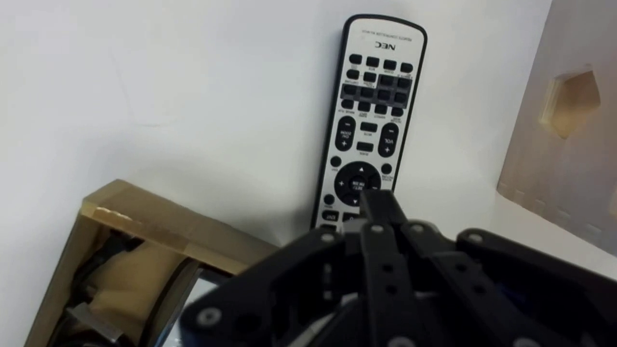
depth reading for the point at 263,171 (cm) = 23.5
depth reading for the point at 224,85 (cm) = 21.9
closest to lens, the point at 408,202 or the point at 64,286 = point at 64,286
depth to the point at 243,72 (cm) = 21.9
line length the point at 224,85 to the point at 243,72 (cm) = 1.4
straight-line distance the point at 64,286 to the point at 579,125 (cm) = 31.1
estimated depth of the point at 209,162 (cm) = 23.0
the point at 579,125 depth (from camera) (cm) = 20.0
